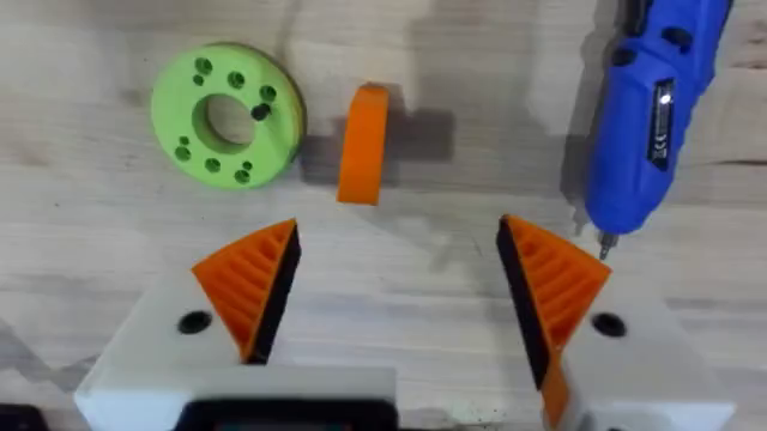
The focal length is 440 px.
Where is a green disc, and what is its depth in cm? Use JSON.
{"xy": [222, 70], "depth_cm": 24.9}
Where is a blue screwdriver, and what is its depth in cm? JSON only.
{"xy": [664, 54], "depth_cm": 22.2}
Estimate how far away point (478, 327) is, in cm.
35.3
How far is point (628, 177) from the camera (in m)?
0.248
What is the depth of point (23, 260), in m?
0.333
